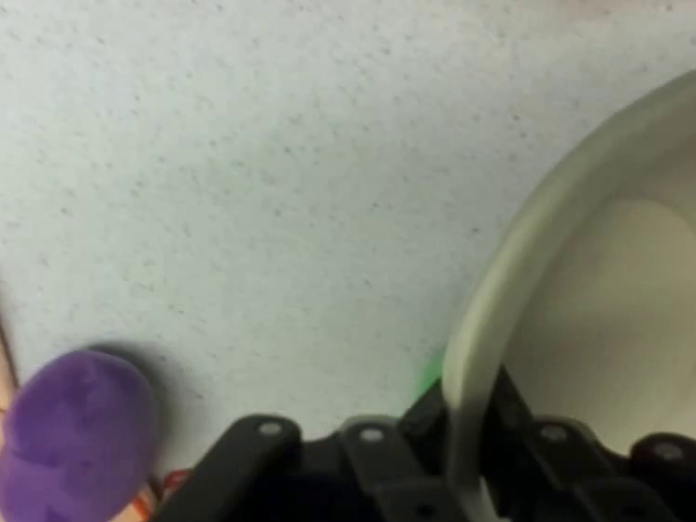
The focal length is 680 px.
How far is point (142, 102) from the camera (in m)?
0.280
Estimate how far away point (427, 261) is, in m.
0.327
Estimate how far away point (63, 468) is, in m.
0.293
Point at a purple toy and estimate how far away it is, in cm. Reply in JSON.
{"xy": [76, 445], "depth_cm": 29.7}
